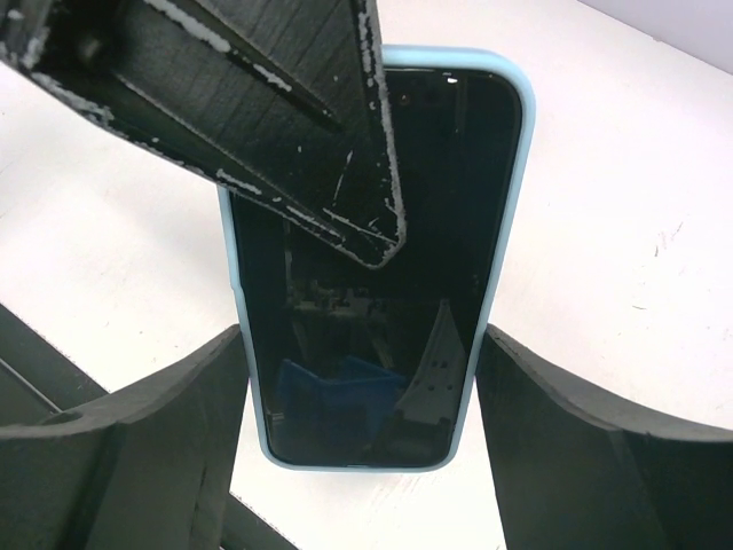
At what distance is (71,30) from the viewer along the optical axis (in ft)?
0.244

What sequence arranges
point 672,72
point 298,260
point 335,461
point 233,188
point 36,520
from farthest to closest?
point 672,72 > point 335,461 > point 298,260 > point 233,188 > point 36,520

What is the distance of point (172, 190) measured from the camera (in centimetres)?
45.5

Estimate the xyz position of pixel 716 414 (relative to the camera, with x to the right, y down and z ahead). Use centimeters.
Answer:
(30.9, 11.8, 39.3)

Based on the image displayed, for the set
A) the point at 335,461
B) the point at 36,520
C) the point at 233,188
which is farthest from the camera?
the point at 335,461

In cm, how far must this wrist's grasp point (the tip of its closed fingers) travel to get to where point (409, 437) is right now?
4.2

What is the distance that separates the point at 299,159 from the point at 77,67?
1.66 inches

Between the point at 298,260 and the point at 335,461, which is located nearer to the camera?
the point at 298,260

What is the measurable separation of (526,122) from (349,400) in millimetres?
100

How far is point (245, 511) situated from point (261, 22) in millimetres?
366

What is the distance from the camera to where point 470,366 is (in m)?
0.142

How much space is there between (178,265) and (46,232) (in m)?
0.138

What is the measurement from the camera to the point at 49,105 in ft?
1.603

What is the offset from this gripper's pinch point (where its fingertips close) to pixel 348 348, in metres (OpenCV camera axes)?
(-0.005, 0.003, -0.011)

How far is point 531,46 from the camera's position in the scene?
0.548 metres

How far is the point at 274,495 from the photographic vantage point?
1.172 feet

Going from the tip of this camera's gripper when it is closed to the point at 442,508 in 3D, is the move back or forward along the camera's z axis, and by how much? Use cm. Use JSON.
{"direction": "forward", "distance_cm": 20.8}

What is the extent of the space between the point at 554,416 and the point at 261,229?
83mm

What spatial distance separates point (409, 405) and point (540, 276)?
32.7 centimetres

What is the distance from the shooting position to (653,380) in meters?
0.402

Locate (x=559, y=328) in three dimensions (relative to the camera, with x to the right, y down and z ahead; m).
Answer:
(0.179, 0.044, 0.417)

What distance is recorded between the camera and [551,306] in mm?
424

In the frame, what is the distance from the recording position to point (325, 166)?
99 millimetres

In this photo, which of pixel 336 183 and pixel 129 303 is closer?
pixel 336 183

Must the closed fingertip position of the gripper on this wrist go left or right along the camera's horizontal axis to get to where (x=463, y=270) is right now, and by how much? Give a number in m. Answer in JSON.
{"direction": "right", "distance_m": 0.028}

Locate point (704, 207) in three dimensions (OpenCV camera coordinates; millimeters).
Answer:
(359, -78, 471)

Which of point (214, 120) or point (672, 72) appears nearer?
point (214, 120)
